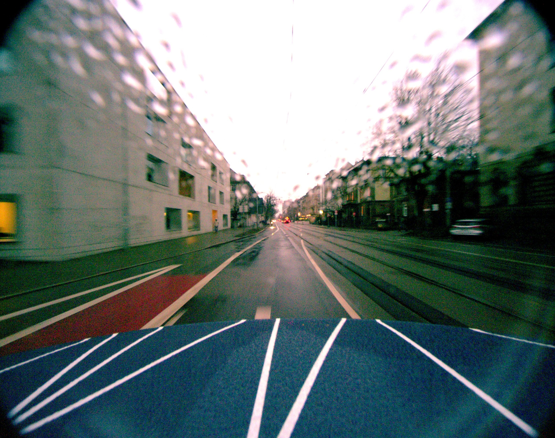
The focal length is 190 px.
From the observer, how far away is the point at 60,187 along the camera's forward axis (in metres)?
7.98

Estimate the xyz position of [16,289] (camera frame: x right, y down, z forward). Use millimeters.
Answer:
(-7290, 1895, 5423)

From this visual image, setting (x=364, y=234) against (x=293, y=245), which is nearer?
(x=293, y=245)

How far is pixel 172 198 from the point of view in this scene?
54.5ft

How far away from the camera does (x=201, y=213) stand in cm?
2289

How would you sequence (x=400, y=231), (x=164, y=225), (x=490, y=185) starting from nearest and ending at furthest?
(x=164, y=225) < (x=490, y=185) < (x=400, y=231)

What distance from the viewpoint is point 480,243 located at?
12552mm

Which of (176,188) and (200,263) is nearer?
(200,263)

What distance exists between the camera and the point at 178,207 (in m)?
17.5

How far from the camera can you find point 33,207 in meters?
7.83

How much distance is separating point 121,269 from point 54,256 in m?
2.80

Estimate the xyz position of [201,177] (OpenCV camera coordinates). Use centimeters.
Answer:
(-910, -513, 2306)

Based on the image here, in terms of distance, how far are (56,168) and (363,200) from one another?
139ft

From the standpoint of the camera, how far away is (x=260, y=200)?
37251 mm

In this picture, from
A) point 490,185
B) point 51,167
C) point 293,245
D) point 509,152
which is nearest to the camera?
point 51,167

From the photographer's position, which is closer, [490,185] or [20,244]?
[20,244]

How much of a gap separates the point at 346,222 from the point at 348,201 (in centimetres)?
894

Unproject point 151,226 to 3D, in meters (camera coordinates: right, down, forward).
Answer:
(-8.94, 0.39, 13.75)

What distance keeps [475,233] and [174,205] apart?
22.6 metres

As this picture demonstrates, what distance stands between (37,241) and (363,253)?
13757 millimetres

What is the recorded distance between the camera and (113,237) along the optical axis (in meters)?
10.5

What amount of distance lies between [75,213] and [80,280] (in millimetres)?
4070

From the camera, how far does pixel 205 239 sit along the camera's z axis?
17.7 meters
